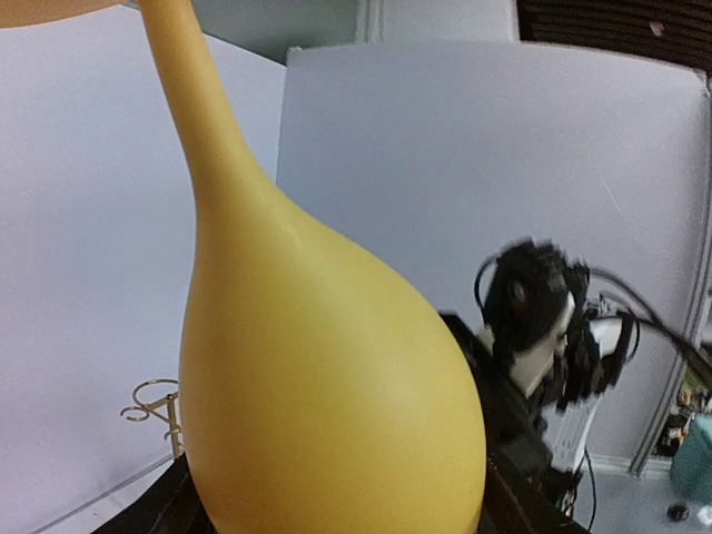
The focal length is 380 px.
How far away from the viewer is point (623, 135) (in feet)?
2.016

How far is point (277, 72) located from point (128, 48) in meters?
0.443

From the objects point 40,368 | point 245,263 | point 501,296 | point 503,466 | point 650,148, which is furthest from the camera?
point 650,148

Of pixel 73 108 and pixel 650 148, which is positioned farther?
pixel 650 148

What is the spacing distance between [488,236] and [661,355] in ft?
1.657

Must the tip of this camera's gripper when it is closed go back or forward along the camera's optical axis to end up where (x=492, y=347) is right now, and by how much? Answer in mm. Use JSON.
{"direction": "forward", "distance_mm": 121}

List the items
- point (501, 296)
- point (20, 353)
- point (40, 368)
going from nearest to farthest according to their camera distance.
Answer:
point (501, 296) → point (20, 353) → point (40, 368)

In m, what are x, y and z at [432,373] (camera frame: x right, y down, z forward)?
(0.015, 0.019, 0.062)

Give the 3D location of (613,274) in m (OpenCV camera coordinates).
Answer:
(0.567, 0.028, 0.667)

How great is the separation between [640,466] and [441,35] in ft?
5.032

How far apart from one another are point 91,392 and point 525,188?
37.05 inches

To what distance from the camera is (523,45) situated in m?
0.671

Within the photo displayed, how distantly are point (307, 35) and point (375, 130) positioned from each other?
50.9 cm

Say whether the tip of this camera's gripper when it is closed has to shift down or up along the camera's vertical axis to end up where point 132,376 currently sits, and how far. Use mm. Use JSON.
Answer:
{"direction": "down", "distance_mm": 175}

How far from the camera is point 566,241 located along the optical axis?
0.704 metres

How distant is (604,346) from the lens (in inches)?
15.76

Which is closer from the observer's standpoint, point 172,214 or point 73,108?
point 73,108

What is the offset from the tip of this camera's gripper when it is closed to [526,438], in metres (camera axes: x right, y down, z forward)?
(0.093, 0.039, 0.072)

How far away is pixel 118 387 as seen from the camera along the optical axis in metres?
0.612

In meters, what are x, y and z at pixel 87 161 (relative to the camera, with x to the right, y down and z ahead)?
(-0.423, -0.162, 0.507)

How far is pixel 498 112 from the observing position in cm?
72.3

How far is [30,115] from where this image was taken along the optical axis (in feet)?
1.297

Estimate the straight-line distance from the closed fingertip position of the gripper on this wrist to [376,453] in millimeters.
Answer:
45

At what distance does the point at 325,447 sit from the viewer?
0.054 metres

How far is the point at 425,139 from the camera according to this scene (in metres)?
0.801

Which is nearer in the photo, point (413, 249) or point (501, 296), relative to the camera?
point (501, 296)

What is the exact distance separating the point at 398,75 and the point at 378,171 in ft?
0.775
